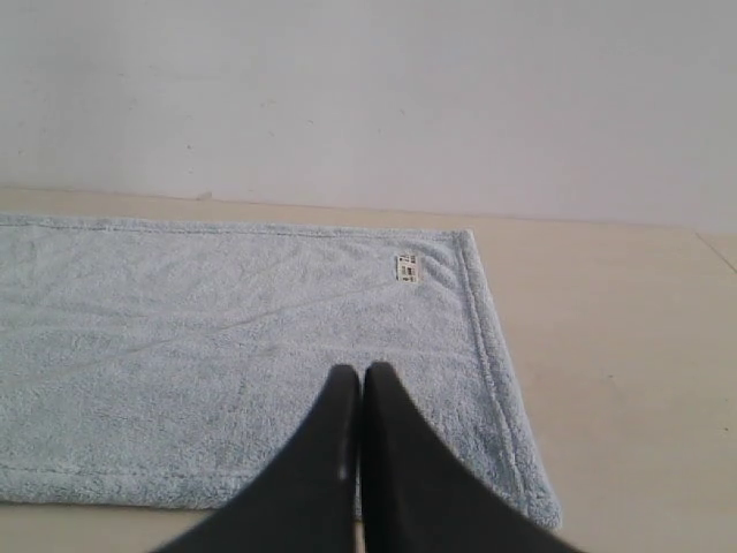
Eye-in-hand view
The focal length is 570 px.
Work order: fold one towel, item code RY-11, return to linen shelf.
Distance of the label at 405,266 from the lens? about 57.2 centimetres
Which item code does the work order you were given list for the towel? RY-11
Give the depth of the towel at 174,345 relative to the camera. about 44.5 centimetres
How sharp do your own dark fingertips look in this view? They look blurry and out of focus.
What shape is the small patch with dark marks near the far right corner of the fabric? It is roughly square.
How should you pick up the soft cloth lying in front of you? Pinch an edge or corner and lift gently
